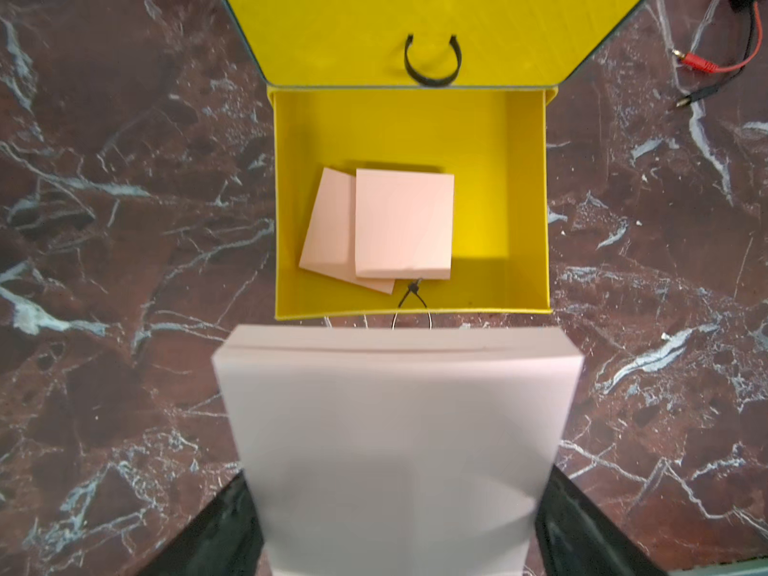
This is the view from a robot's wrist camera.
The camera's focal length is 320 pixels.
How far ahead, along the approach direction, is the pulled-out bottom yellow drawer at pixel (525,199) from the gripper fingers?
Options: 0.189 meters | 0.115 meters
0.189 meters
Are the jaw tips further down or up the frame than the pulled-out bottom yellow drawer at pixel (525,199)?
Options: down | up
down
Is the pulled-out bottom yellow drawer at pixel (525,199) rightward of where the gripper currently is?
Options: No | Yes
Yes
